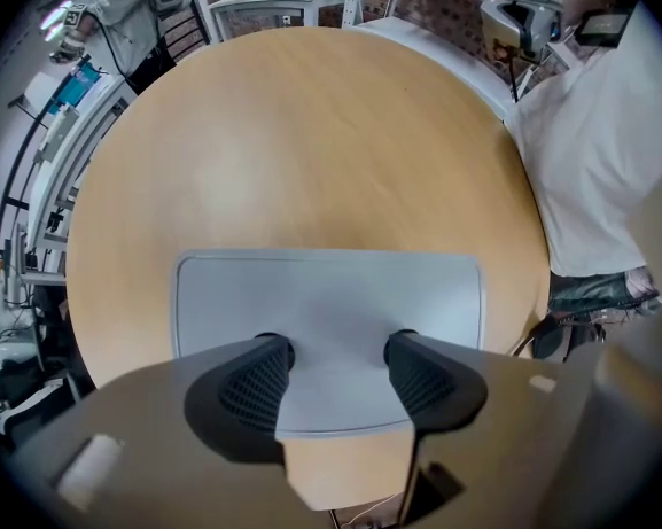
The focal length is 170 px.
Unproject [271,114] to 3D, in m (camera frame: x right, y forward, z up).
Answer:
(-0.075, 0.164, 0.184)

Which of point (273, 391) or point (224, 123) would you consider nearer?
point (273, 391)

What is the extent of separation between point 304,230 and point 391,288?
10.3 cm

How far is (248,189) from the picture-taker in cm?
16.2

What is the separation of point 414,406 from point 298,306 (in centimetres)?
8.0

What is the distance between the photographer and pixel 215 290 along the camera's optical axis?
0.099 metres

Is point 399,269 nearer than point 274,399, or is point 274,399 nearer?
point 274,399

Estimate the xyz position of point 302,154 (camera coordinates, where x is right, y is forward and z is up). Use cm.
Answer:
(-3.2, 16.8, 12.1)

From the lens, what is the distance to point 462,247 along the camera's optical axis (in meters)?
0.189

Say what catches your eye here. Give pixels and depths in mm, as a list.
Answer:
- grey box [326,292]: 101 mm

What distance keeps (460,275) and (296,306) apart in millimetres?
113

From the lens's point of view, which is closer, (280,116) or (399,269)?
(399,269)

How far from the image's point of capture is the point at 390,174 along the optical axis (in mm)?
178

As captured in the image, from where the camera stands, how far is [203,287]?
0.098 m

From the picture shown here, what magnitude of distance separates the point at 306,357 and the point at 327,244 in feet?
0.342

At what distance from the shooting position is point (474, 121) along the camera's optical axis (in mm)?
198

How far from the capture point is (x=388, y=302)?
0.337 feet

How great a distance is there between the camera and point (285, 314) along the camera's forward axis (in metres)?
0.100
